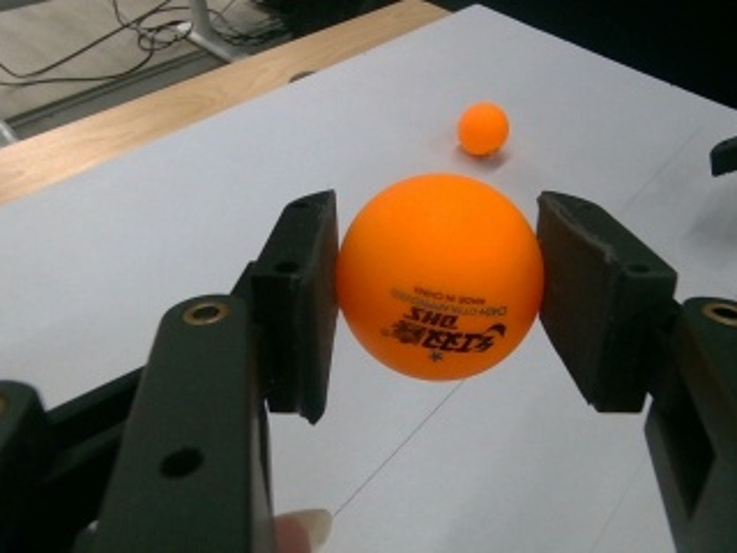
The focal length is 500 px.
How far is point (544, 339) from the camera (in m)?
0.290
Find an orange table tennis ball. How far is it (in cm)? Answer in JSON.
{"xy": [484, 127], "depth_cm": 37.5}
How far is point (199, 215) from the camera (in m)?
0.335
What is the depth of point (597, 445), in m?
0.250
